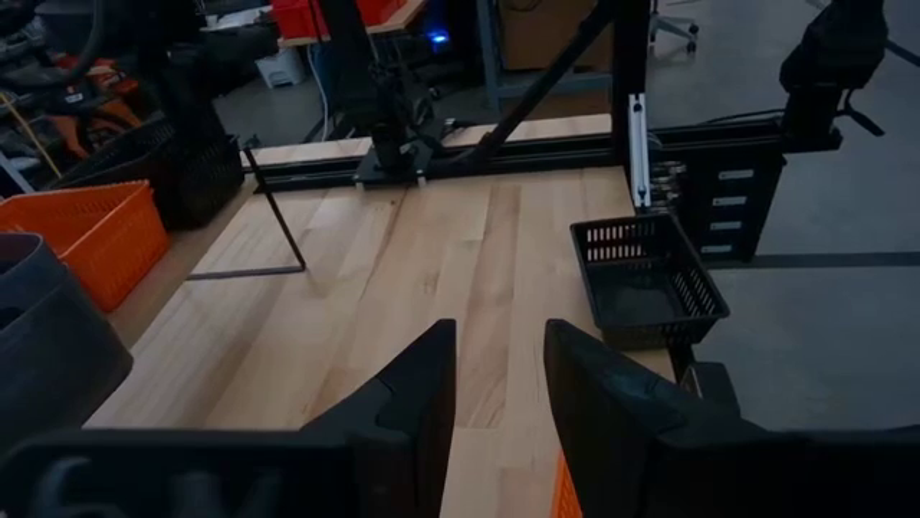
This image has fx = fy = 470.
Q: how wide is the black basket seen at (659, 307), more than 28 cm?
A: no
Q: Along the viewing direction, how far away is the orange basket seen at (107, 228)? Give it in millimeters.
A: 373 mm
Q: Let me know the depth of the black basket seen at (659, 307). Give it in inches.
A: 19.5 in
